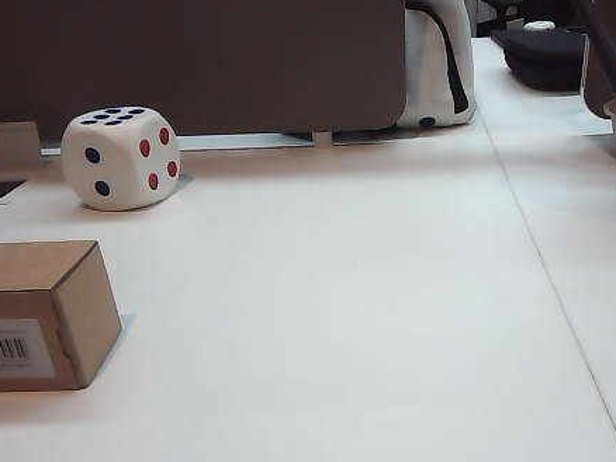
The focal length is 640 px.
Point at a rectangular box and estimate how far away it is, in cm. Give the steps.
Location: (13, 316)
Opposite edges: (14, 244), (18, 390)
Apparent span = sqrt((18 - 14)^2 + (390 - 244)^2) = 146 px
True span: about 8.9 cm
Depth = focal length * true span / apparent span = 640 * 8.9 / 146 = 39.0 cm
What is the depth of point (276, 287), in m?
0.474
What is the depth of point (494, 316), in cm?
42.6
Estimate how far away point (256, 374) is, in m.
0.383
